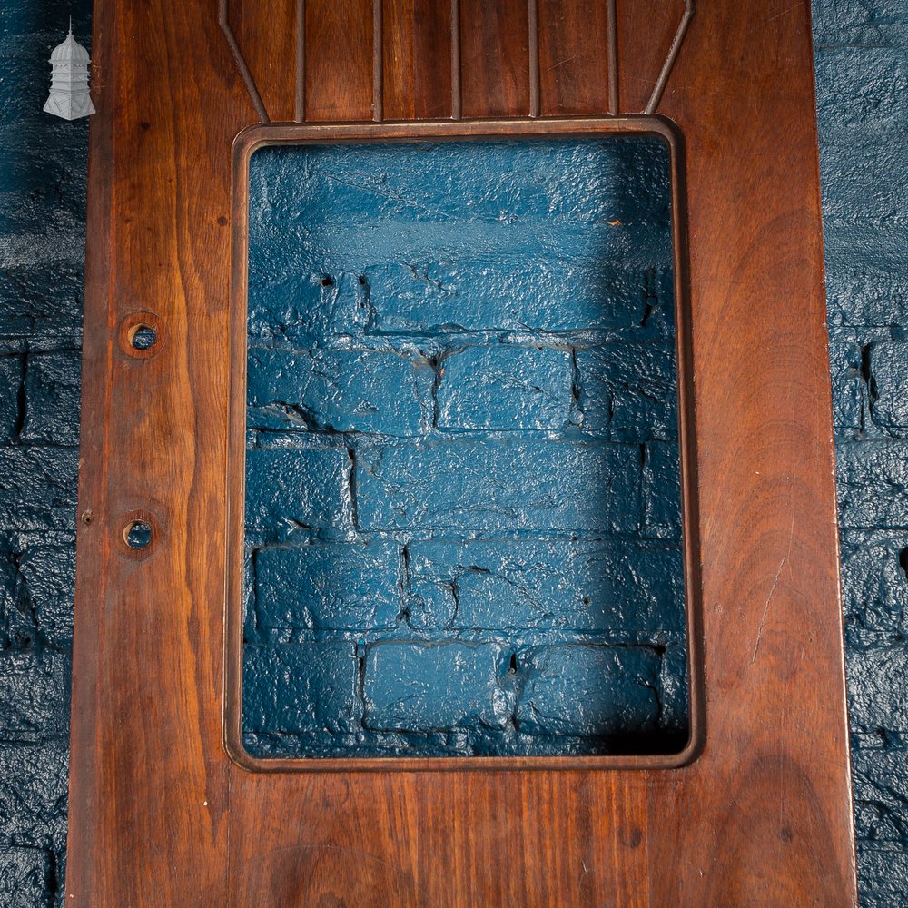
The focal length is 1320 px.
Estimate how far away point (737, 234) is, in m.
0.96
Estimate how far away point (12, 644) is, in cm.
106.8
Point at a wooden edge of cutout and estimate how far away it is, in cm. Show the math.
Position in the image: (237, 434)
Opposite edges: (441, 770), (450, 121)
Apparent size = √((450 − 441)² + (770 − 121)²) = 649 px
Real size ≈ 47.0 cm
Distance = focal length × real size ÷ apparent size = 1320 × 47.0 ÷ 649 = 95.6 cm
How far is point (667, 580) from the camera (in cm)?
105.2
